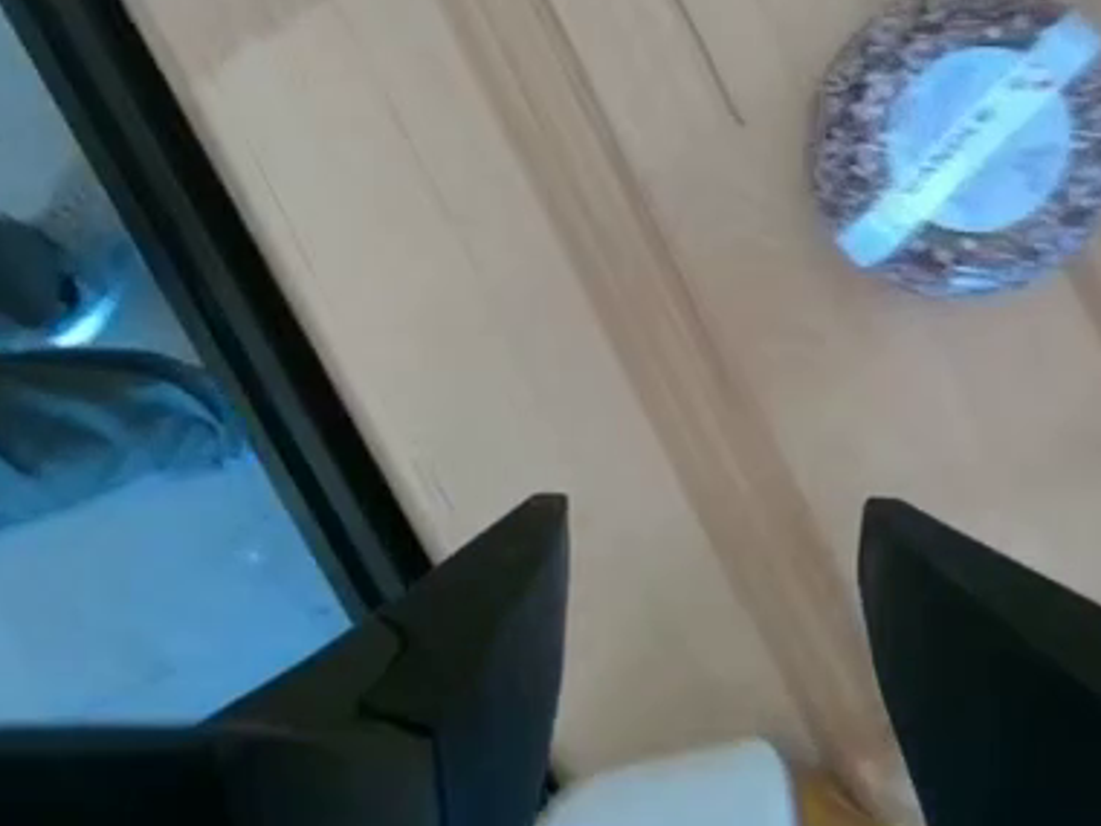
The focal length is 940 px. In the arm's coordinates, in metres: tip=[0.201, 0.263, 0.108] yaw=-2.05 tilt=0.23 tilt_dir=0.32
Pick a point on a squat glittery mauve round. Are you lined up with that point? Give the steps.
Squat glittery mauve round: pixel (972, 137)
Going straight down, the gripper lands at: (765, 358)
Offset right in the image ≈ 0.038 m
Offset up in the image ≈ 0.049 m
Image right, in the arm's axes = (cos(yaw), sin(yaw)) = (cos(-2.05), sin(-2.05)) = (-0.461, -0.887)
Image up, in the arm's axes = (-sin(yaw), cos(yaw)) = (0.887, -0.461)
Move = offset right × image right + offset up × image up = 0.038 × (-0.461, -0.887) + 0.049 × (0.887, -0.461) = (0.026, -0.056) m
Target = tip + move = (0.201, 0.263) + (0.026, -0.056) = (0.227, 0.207) m
Length of the move = √(0.026² + (-0.056)²) = 0.062 m
Lined up (within 0.02 m)? 0.062 ≥ 0.02, so no
